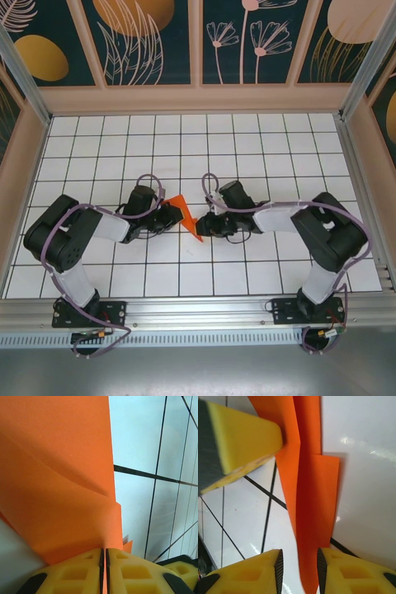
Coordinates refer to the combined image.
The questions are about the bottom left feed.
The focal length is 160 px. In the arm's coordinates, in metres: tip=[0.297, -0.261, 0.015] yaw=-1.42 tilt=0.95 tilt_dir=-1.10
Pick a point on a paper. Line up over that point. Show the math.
Paper: at (54, 478)
Spot straight below the gripper: (93, 551)
Offset right in the image ≈ -0.026 m
Offset up in the image ≈ 0.045 m
Image right, in the arm's axes = (cos(yaw), sin(yaw)) = (cos(-1.42), sin(-1.42)) = (0.150, -0.989)
Image up, in the arm's axes = (-sin(yaw), cos(yaw)) = (0.989, 0.150)
Move = offset right × image right + offset up × image up = -0.026 × (0.150, -0.989) + 0.045 × (0.989, 0.150) = (0.041, 0.032) m
Goal = tip + move = (0.297, -0.261) + (0.041, 0.032) = (0.338, -0.229) m
Distance to move = √(0.041² + 0.032²) = 0.052 m
Lined up before the move (within 0.02 m)? 0.052 ≥ 0.02, so no
